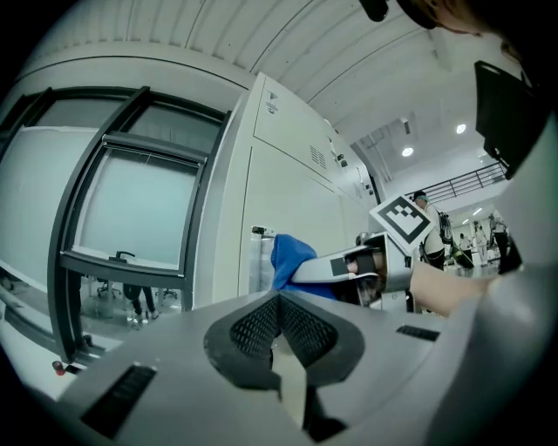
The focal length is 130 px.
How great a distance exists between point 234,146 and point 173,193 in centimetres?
85.2

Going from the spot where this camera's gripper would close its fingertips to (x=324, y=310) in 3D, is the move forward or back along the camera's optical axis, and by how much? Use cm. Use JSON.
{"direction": "back", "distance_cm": 3.8}

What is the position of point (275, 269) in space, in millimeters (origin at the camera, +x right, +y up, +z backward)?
(-4, -63, -175)

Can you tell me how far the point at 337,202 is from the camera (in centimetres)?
36.2

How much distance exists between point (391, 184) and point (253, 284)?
8335 mm

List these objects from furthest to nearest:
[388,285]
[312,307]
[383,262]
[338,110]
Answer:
1. [338,110]
2. [383,262]
3. [388,285]
4. [312,307]

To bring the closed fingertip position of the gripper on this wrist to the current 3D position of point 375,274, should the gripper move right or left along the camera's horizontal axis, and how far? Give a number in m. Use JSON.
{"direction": "right", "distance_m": 0.097}

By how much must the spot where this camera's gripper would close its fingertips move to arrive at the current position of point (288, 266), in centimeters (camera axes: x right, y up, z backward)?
(0.5, 0.1, -4.7)

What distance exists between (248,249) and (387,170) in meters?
7.86

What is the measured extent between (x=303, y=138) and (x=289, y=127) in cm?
5.4

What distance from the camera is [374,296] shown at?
13.3 cm

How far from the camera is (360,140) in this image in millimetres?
3974

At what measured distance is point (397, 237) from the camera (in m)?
0.11

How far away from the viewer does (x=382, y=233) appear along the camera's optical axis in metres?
0.12

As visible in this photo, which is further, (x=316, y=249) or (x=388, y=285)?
(x=316, y=249)

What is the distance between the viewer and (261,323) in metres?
0.08

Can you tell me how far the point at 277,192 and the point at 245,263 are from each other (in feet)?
0.43

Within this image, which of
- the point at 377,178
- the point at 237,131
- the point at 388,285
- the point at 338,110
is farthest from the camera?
the point at 377,178

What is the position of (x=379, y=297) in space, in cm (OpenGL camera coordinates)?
(11.4, -8.3, -11.5)

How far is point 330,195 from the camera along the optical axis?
343 mm

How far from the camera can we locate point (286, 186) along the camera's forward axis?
0.797 feet

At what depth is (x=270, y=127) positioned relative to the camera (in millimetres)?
264

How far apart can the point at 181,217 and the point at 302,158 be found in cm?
84.0

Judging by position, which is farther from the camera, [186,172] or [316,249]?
[186,172]

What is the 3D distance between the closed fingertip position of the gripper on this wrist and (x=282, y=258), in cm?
5.4

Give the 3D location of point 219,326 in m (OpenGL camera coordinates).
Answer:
(-0.031, -0.055, -0.056)

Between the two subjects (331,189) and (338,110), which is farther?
(338,110)
